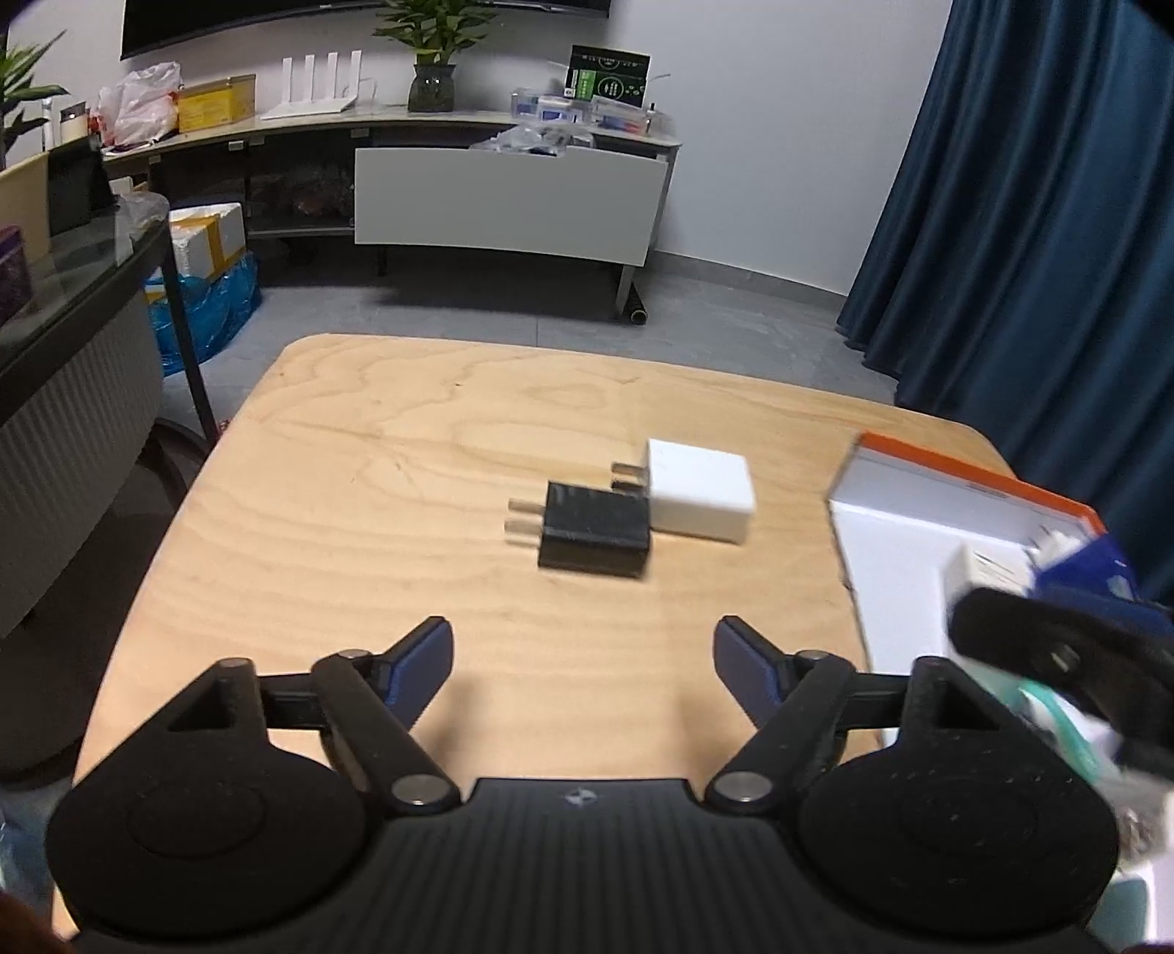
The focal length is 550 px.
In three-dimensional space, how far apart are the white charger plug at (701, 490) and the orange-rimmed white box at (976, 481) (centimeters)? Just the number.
18.2

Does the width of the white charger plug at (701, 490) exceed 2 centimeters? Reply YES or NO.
YES

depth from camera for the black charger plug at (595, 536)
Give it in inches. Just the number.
8.4

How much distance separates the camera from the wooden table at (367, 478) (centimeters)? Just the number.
24.2

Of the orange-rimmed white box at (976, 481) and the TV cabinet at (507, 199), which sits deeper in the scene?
TV cabinet

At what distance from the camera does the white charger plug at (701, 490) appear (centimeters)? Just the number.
23.5

